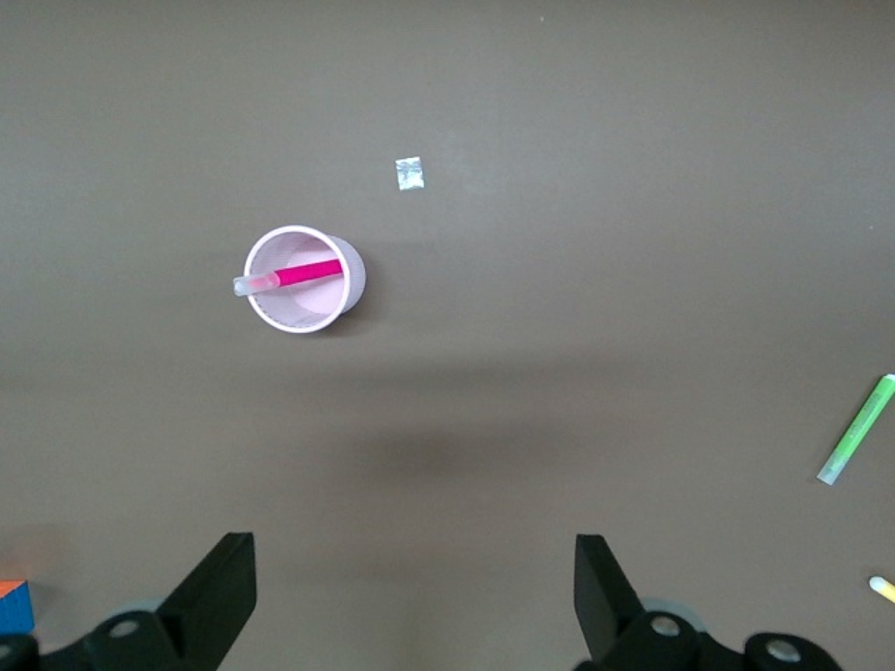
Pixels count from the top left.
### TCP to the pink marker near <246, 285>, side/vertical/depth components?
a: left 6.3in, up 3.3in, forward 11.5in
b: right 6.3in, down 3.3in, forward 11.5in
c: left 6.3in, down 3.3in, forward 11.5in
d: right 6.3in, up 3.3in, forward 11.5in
a: left 6.3in, up 3.3in, forward 11.5in

